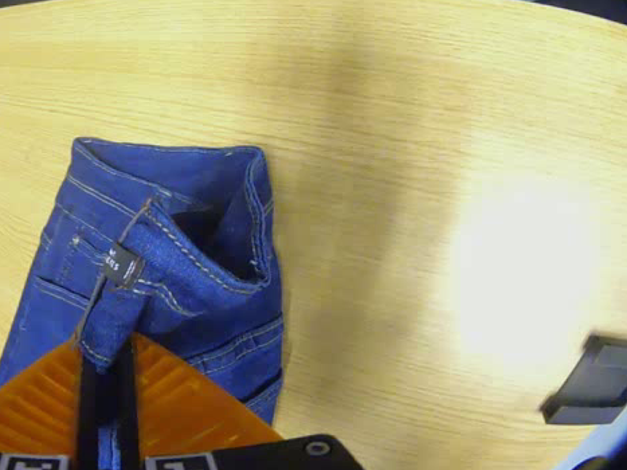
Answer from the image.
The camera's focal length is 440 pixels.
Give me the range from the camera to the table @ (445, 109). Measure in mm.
Around 220 mm.

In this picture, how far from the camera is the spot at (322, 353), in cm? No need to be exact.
Roughly 23 cm.

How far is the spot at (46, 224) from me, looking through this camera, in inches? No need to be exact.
Maybe 11 in.

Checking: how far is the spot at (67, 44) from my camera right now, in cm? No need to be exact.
The camera is 28 cm from the spot at (67, 44).

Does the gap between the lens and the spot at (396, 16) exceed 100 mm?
yes

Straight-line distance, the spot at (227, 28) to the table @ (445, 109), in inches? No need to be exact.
It comes to 6 in.

